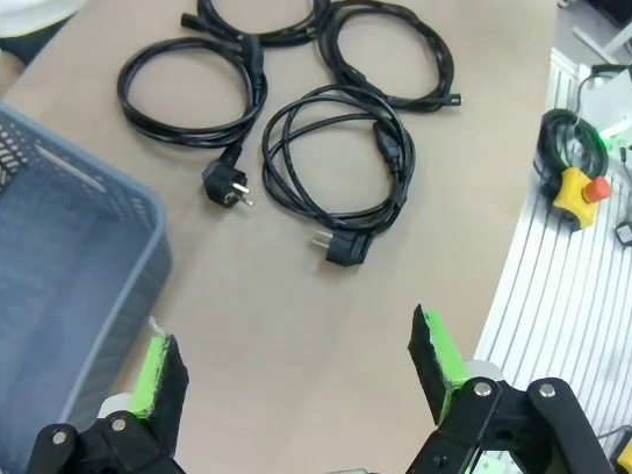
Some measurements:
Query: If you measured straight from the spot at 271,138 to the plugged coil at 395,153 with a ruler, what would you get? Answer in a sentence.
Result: The direct distance between the spot at 271,138 and the plugged coil at 395,153 works out to 13.1 cm.
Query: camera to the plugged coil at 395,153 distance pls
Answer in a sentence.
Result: The distance from the camera to the plugged coil at 395,153 is 43.2 cm.
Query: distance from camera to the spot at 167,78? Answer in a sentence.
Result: Looking through the camera, the spot at 167,78 is about 41.9 cm away.
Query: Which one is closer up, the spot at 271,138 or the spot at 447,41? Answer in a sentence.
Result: Of the spot at 271,138 and the spot at 447,41, the camera is closer to the spot at 271,138.
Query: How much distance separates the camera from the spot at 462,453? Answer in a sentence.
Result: From the viewpoint of this photo, the spot at 462,453 is 7.5 cm away.
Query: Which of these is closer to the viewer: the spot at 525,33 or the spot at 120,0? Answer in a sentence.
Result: In the depth comparison of the spot at 525,33 and the spot at 120,0, the closer one is the spot at 120,0.
